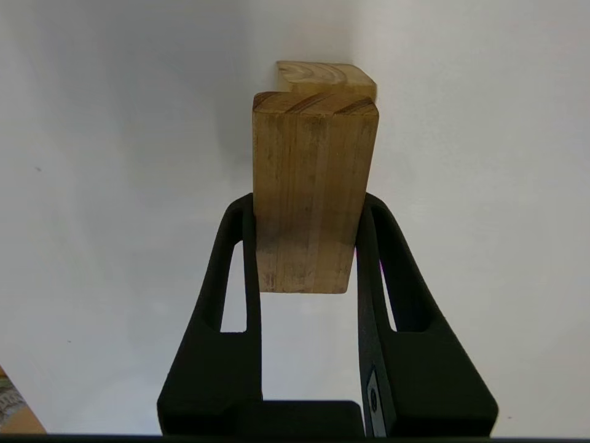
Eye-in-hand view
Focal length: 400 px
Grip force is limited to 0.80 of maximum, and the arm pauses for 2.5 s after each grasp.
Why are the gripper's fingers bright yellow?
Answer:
They aren't; they're black.
i need the depth for the rectangular block @ 314,197
Answer:
Maybe 120 mm.
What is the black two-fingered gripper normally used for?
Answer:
It is used to grasp, hold and move objects.
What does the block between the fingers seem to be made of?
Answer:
Wood.
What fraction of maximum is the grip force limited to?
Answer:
0.80 of maximum.
